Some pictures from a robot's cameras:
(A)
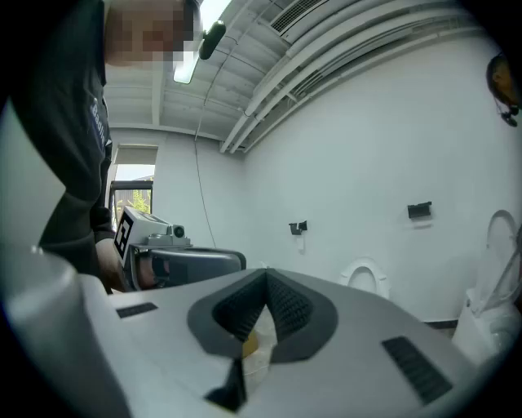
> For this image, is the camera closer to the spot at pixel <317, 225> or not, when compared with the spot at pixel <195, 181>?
Yes.
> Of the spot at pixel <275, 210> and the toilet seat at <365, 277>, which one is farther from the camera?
The spot at pixel <275, 210>.
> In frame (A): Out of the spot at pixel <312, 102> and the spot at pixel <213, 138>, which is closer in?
The spot at pixel <312, 102>.
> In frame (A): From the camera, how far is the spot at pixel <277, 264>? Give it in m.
Approx. 1.69 m.
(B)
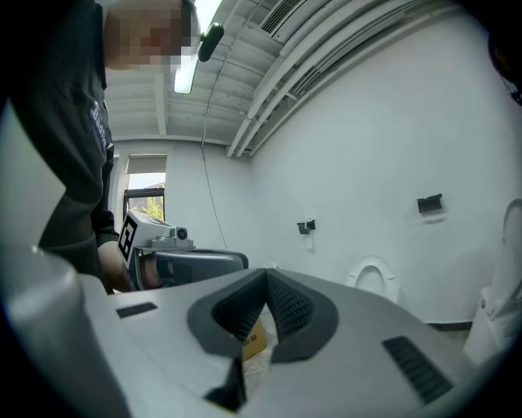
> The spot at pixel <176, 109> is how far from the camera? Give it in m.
Approx. 1.35 m.
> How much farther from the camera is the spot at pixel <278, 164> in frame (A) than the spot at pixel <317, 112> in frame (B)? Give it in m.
0.54 m.
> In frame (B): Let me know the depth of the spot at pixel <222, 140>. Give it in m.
Approx. 2.03 m.
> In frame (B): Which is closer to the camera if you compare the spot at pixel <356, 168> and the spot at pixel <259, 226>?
The spot at pixel <356, 168>.
